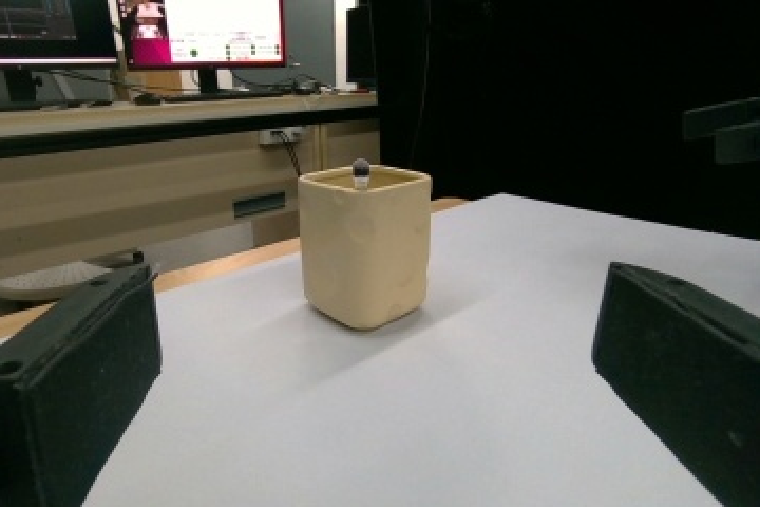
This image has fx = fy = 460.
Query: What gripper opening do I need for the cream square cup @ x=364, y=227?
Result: 0.097 m
